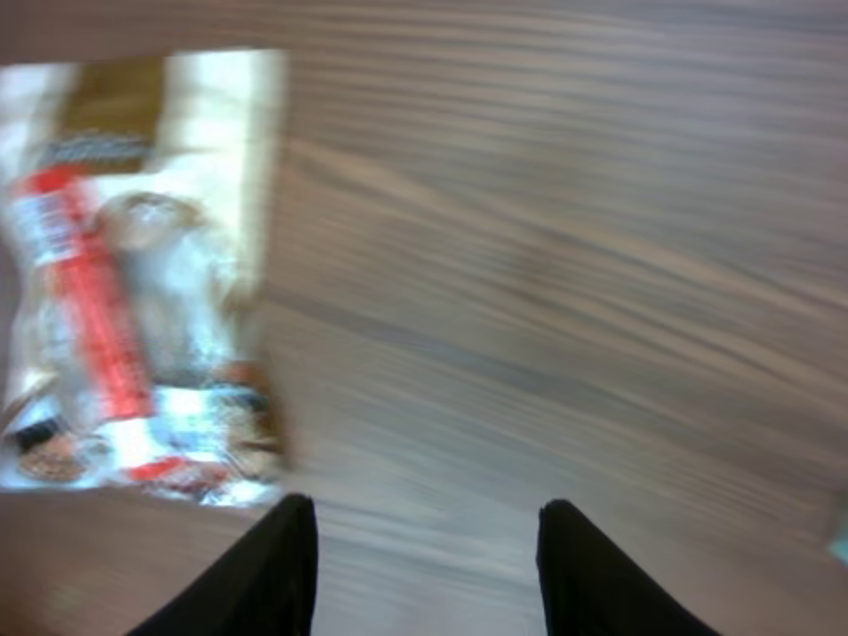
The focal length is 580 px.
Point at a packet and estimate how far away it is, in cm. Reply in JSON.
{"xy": [117, 152], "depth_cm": 26.5}
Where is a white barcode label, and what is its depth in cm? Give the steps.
Location: (43, 221)
Edge pixels: (34, 195), (59, 258)
Size in pixels = √((59 − 34)² + (258 − 195)²) = 68 px
True size ≈ 3.3 cm
Distance from the camera = focal length × true size ÷ size in pixels = 580 × 3.3 ÷ 68 = 28.1 cm
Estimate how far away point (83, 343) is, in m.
0.283
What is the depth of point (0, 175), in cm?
29.6
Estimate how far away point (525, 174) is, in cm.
25.3
